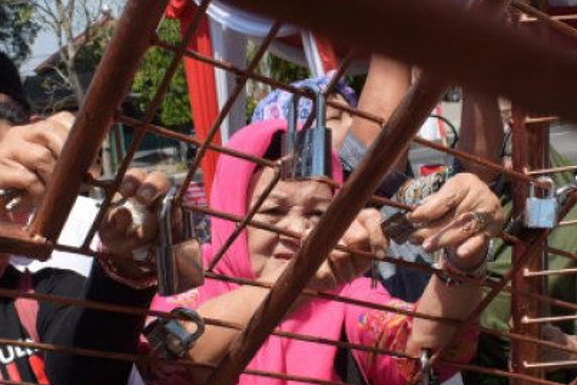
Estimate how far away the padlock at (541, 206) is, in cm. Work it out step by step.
Opposite edges: (544, 176), (539, 229)
Actual size ~ 6.7 cm
Size in pixels = sqrt((544 - 539)**2 + (229 - 176)**2) = 53 px
Focal length ~ 1110 px
Depth = focal length * actual size / size in pixels = 1110 * 6.7 / 53 = 140.3 cm
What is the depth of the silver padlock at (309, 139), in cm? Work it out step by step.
Opposite edges: (307, 84), (307, 180)
Actual size ~ 9.8 cm
Size in pixels = 180 - 84 = 96 px
Depth = focal length * actual size / size in pixels = 1110 * 9.8 / 96 = 113.3 cm
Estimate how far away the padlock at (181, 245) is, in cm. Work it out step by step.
Opposite edges: (178, 186), (172, 295)
Actual size ~ 11.5 cm
Size in pixels = sqrt((178 - 172)**2 + (295 - 186)**2) = 109 px
Depth = focal length * actual size / size in pixels = 1110 * 11.5 / 109 = 117.1 cm
